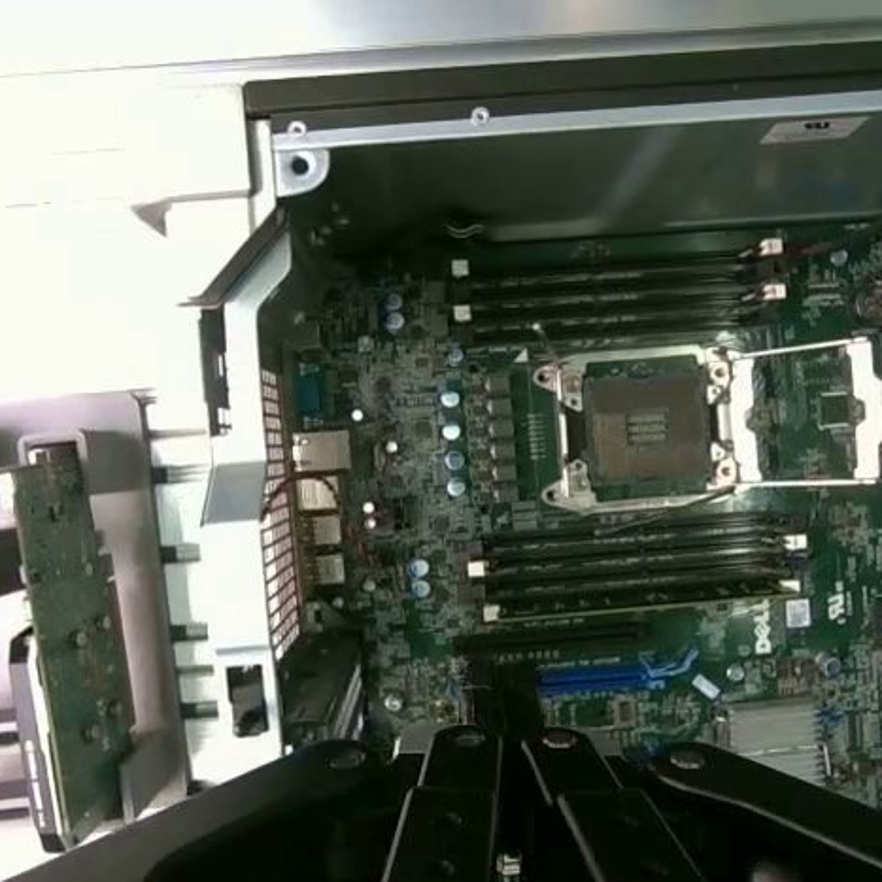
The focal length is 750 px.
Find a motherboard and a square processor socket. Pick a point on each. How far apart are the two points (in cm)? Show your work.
Motherboard: at (616, 480), depth ≈ 35.1 cm
Square processor socket: at (644, 424), depth ≈ 35.2 cm
Difference in the image plane ≈ 3.0 cm
Depth difference = 35.2 - 35.1 = 0.1 cm
Total distance = sqrt(difference in the image plane^2 + depth difference^2) = sqrt(3.0^2 + 0.1^2) = 3.0 cm
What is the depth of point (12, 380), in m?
0.367
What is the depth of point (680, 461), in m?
0.352
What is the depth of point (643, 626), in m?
0.355
